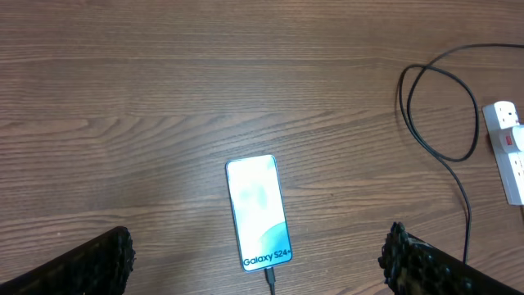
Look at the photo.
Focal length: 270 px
Is the gripper currently to the right of the phone at (255, 192), so that it must move left? Answer: yes
Give the along-axis distance from the fingertip plane to the phone at (255, 192). [centimeters] Answer: about 25.1 centimeters
